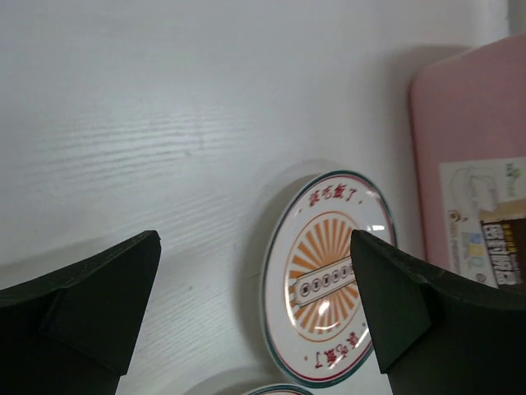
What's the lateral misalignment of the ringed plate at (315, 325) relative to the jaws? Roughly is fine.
2 inches right
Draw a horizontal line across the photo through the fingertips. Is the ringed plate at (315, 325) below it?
yes
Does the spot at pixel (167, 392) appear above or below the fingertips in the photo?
below
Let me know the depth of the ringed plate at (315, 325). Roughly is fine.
~11 inches
